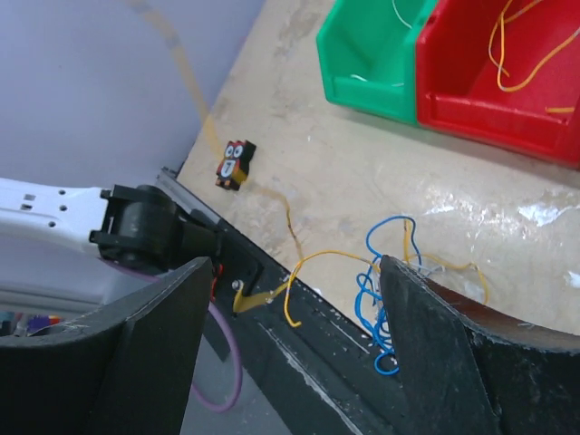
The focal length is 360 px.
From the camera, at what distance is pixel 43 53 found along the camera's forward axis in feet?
1.715

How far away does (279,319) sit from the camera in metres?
0.365

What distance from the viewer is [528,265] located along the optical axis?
234 mm

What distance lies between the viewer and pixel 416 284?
0.107 meters

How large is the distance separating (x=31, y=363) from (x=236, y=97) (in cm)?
58.6

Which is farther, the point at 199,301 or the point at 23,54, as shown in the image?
the point at 23,54

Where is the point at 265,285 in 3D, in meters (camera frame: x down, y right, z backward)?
(0.069, -0.036, -0.394)

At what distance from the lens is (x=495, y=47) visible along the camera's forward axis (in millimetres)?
290

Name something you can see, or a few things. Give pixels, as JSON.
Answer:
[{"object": "cables", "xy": [360, 304]}]

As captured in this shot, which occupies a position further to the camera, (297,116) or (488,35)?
(297,116)

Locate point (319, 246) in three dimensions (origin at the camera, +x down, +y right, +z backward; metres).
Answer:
(0.024, 0.023, -0.363)

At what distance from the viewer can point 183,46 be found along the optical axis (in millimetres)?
628

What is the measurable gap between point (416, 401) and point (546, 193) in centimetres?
20.4

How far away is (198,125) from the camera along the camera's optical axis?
0.691m

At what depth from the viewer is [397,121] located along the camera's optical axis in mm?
344

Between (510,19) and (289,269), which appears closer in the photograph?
(510,19)

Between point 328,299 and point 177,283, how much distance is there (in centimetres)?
24.1

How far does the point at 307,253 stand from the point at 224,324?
0.358 ft
